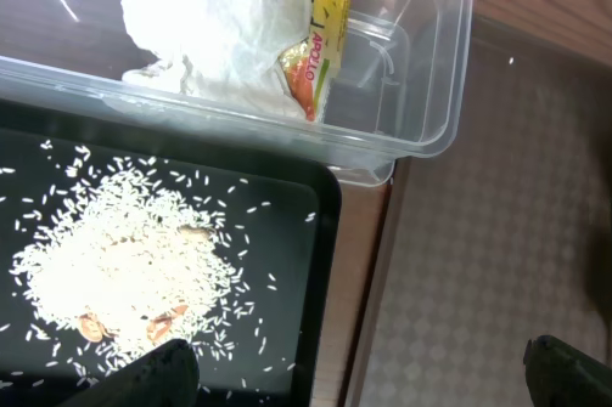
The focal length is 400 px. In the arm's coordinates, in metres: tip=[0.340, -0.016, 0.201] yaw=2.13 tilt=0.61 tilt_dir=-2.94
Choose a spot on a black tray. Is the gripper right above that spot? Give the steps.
Black tray: pixel (7, 126)
Spot straight below the gripper: (289, 293)
Error right in the image ≈ -0.191 m
Error up in the image ≈ 0.111 m
Image right, in the arm's axes = (cos(yaw), sin(yaw)) = (cos(2.13), sin(2.13)) = (-0.531, 0.848)
Image up, in the arm's axes = (-sin(yaw), cos(yaw)) = (-0.848, -0.531)
Move = error right * image right + error up * image up = -0.191 * (-0.531, 0.848) + 0.111 * (-0.848, -0.531) = (0.007, -0.221) m
Goal = tip + move = (0.340, -0.016) + (0.007, -0.221) = (0.347, -0.237) m
Length of the move = sqrt(0.007^2 + (-0.221)^2) = 0.221 m
Lined up (within 0.02 m)? 0.221 >= 0.02, so no
